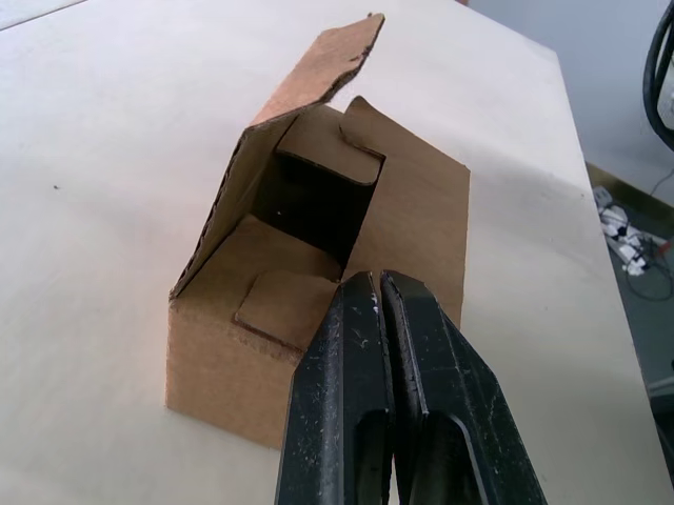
### Which has the lower depth value, the spot at pixel (108, 265) or the spot at pixel (246, 371)? Use a full sentence.
Of the spot at pixel (108, 265) and the spot at pixel (246, 371), the shallower in depth is the spot at pixel (246, 371).

### Which has the lower depth value, the spot at pixel (388, 239) or the spot at pixel (524, 155)? Use a full sentence.
Of the spot at pixel (388, 239) and the spot at pixel (524, 155), the shallower in depth is the spot at pixel (388, 239).

### Which has the lower depth value, the spot at pixel (237, 466) or the spot at pixel (52, 71)? Use a full sentence.
Of the spot at pixel (237, 466) and the spot at pixel (52, 71), the shallower in depth is the spot at pixel (237, 466).

### how far away is the spot at pixel (368, 158) from the camera in this shot
Use a full sentence.
From where the picture was taken, the spot at pixel (368, 158) is about 13.8 cm away.

### Give the 3D distance separating the spot at pixel (52, 71) and the spot at pixel (237, 466). Use a full sentence.
The 3D distance between the spot at pixel (52, 71) and the spot at pixel (237, 466) comes to 22.1 cm.

